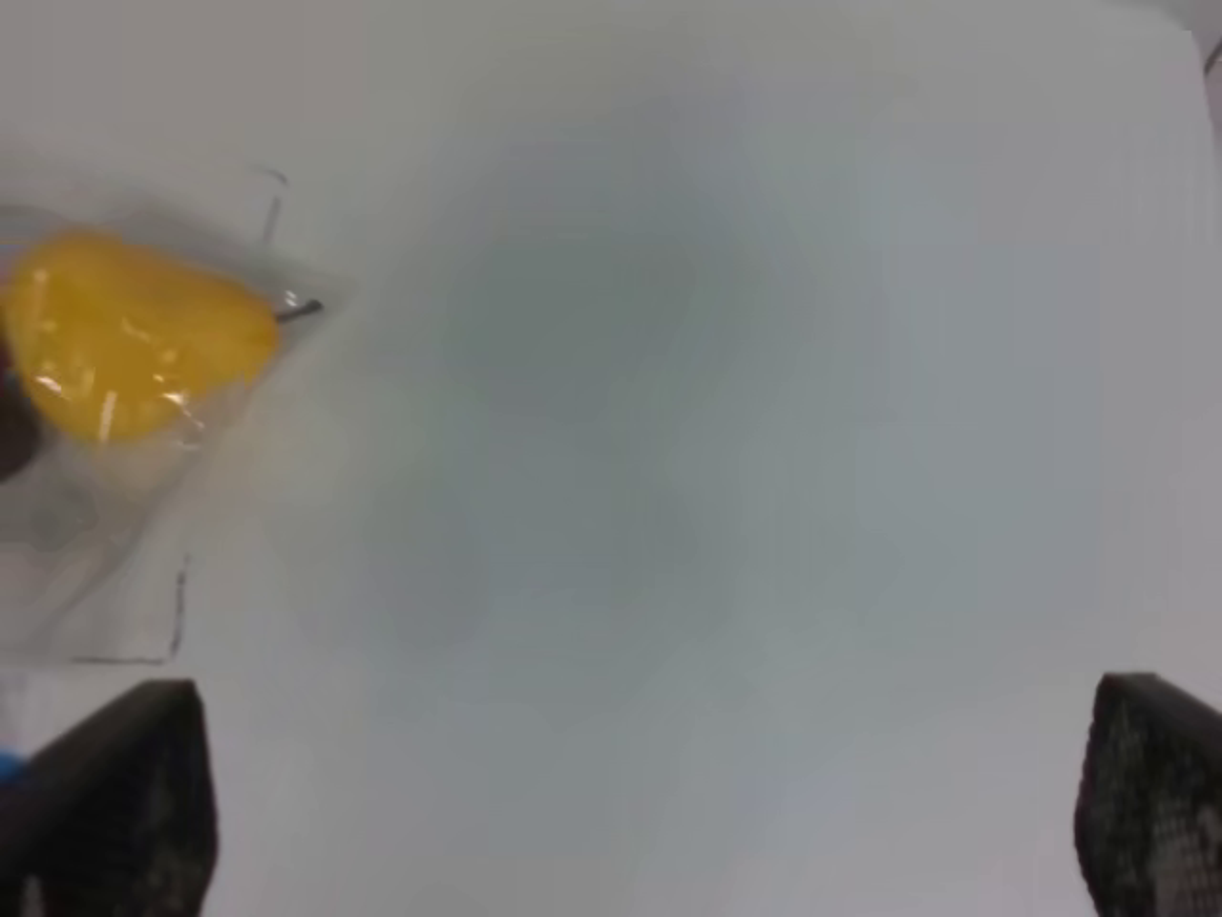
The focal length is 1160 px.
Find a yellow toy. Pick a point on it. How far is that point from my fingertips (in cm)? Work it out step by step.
Where the fingertips would meet: at (639, 749), depth ≈ 12.0 cm
Yellow toy: at (125, 354), depth ≈ 42.2 cm
Ahead = object depth - fingertip depth = 42.2 - 12.0 = 30.2 cm
Right of the fingertips ≈ -17.9 cm
Down from the fingertips ≈ -6.8 cm
Total distance = √(ahead² + right² + down²) = √(30.2² + (-17.9)² + (-6.8)²) = 35.8 cm
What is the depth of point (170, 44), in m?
0.546
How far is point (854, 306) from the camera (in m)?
0.503
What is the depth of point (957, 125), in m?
0.554
